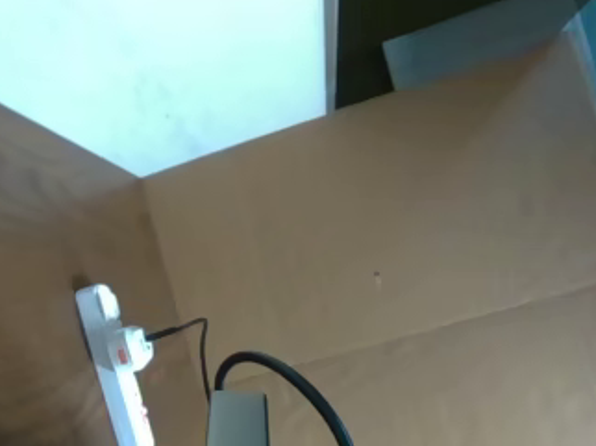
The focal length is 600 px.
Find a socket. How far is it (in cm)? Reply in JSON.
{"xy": [121, 389], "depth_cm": 68.2}
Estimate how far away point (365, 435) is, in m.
1.052
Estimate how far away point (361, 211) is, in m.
1.036
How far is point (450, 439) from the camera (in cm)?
102.3
